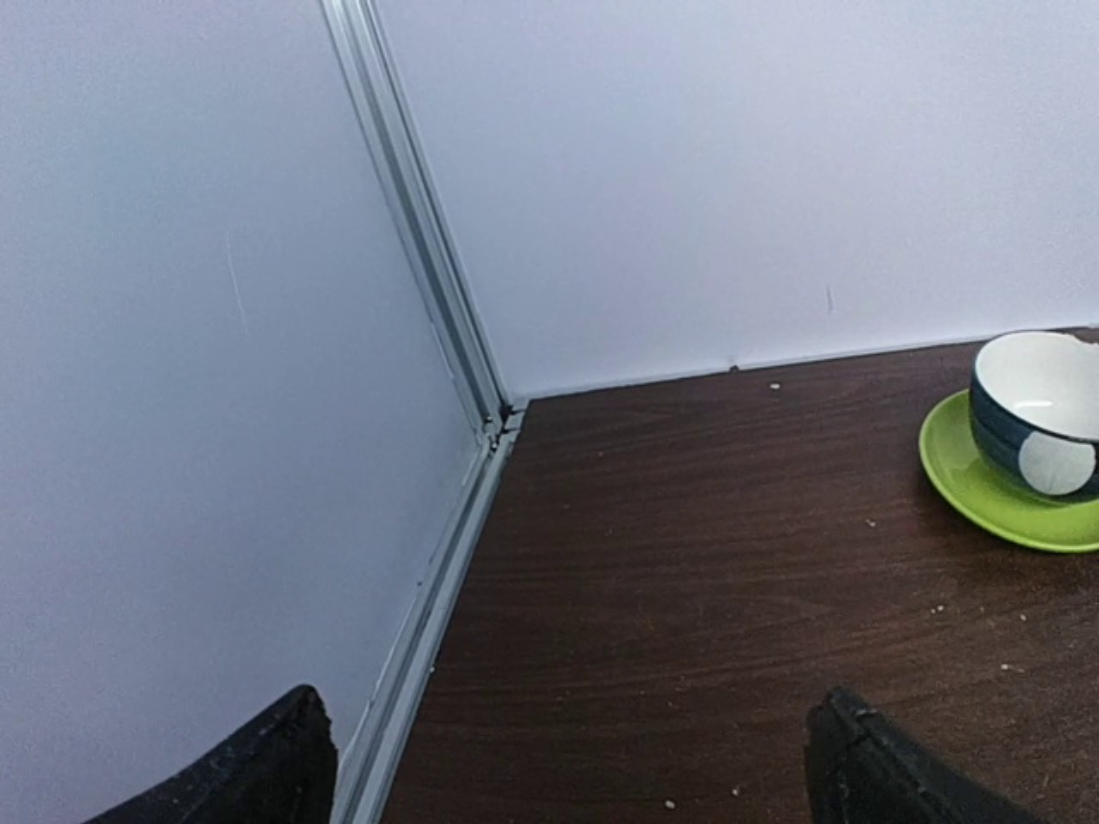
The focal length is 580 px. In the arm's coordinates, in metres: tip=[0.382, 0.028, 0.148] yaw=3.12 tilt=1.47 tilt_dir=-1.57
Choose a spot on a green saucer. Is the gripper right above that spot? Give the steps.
Green saucer: at (1055, 527)
Going straight down, the gripper lands: below the image
Gap right in the image ≈ 0.229 m
Gap up in the image ≈ 0.115 m
Image right, in the arm's axes = (cos(yaw), sin(yaw)) = (cos(3.12), sin(3.12)) = (-1.000, 0.022)
Image up, in the arm's axes = (-sin(yaw), cos(yaw)) = (-0.022, -1.000)
Move = gap right · image right + gap up · image up = 0.229 · (-1.000, 0.022) + 0.115 · (-0.022, -1.000) = (-0.232, -0.110) m
Goal = tip + move = (0.382, 0.028) + (-0.232, -0.110) = (0.150, -0.082) m
Length of the move = √((-0.232)² + (-0.110)²) = 0.257 m
Lined up (within 0.02 m)? 0.257 ≥ 0.02, so no
